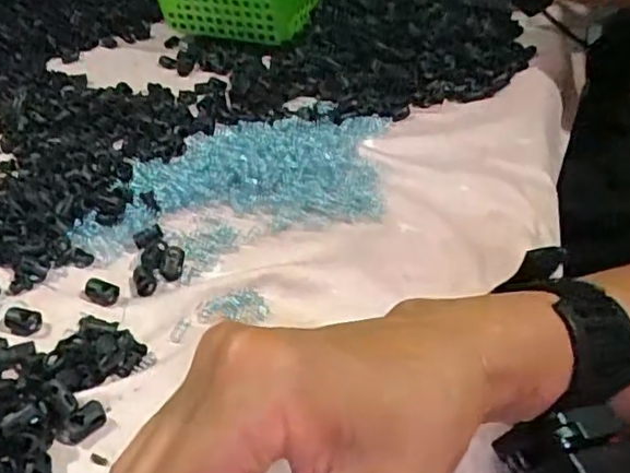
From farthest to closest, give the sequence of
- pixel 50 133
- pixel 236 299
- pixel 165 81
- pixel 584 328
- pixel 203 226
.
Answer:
pixel 165 81, pixel 50 133, pixel 203 226, pixel 236 299, pixel 584 328

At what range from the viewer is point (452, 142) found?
1.754 feet

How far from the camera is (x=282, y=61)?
2.103 ft

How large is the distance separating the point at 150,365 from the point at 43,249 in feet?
0.406

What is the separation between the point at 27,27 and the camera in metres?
0.675

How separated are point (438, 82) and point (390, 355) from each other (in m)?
0.447

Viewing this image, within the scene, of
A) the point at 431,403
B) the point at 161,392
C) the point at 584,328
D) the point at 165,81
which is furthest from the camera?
the point at 165,81

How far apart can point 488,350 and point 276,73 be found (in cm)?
46.2

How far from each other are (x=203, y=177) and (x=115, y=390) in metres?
0.193

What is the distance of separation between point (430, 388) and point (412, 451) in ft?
0.067

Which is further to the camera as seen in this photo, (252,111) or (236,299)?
(252,111)

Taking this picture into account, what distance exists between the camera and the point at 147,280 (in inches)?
15.15

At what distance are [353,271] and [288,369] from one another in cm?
23.4

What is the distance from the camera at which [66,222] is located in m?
0.423

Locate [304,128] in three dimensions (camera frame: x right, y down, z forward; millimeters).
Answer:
(-10, -92, 538)

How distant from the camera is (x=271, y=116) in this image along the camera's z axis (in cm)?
56.4

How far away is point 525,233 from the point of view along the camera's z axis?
1.451 ft

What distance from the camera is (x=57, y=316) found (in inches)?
14.54

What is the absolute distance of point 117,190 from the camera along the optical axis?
44.6 cm

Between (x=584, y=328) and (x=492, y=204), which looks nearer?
(x=584, y=328)

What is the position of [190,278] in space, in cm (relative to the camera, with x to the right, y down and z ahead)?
(-8.0, 2.6, 40.3)

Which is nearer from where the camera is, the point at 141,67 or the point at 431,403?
the point at 431,403

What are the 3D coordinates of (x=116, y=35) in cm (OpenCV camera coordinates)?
(-23.8, -24.1, 73.1)
